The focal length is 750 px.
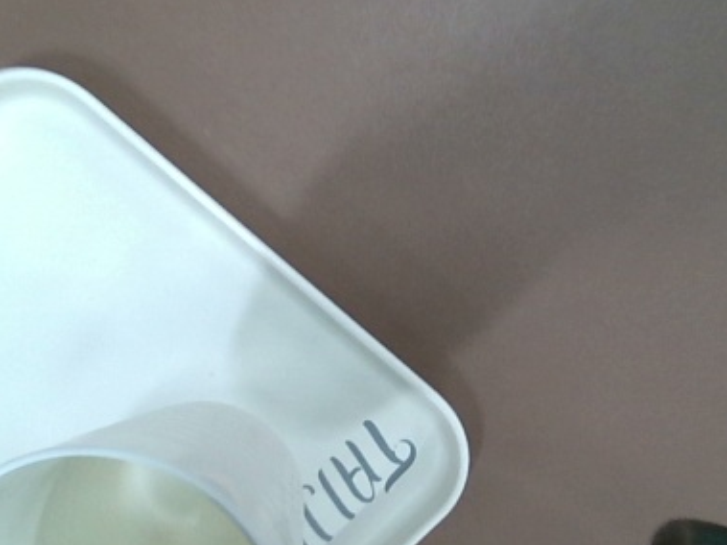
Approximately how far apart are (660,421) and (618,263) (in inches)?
2.42

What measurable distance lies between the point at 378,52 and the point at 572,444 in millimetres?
157

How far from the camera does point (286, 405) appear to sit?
273mm

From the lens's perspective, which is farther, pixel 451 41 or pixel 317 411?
pixel 317 411

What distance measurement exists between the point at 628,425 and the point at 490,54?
0.14 m

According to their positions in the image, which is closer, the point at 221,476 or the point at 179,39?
the point at 221,476

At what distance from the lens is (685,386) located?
269mm

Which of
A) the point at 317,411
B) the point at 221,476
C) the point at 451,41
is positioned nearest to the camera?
the point at 221,476

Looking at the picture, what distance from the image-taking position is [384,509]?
0.908 feet

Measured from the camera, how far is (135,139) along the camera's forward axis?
0.834 ft

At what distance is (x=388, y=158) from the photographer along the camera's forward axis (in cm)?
25.9

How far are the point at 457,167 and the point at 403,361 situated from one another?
0.235 ft

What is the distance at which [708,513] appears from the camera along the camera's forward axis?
0.909 feet

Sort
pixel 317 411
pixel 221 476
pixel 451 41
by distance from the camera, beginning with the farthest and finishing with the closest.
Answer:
pixel 317 411, pixel 451 41, pixel 221 476

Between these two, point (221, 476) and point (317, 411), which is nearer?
point (221, 476)

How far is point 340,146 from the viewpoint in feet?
0.85

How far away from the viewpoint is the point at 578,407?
27.2 centimetres

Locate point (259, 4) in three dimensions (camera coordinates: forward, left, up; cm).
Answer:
(25.2, 3.5, 8.9)

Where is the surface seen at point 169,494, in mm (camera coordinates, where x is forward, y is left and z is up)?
(228, 61, -70)

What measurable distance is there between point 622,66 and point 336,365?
14.0cm

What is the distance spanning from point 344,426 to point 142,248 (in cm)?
9.8

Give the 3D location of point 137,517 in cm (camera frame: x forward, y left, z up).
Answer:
(21.7, 6.8, -7.4)

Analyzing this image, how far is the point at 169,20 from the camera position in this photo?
0.25 m
